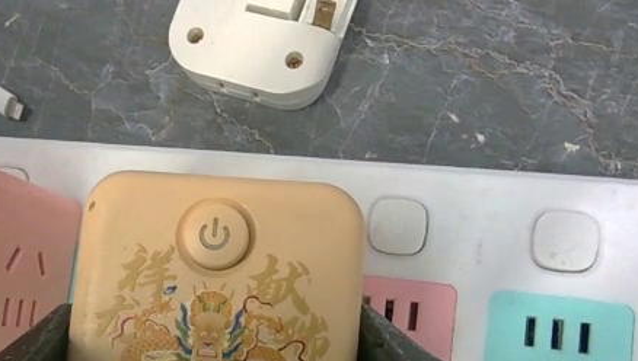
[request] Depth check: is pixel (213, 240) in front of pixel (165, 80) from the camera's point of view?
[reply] yes
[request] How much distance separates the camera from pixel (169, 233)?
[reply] ~4.5 inches
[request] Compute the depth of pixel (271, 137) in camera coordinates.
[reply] ~8.7 inches
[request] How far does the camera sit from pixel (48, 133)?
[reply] ~9.1 inches
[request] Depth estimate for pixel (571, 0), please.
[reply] ~8.6 inches
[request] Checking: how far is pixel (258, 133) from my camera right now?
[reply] ~8.7 inches
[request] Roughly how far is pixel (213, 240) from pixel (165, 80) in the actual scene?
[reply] ~5.2 inches
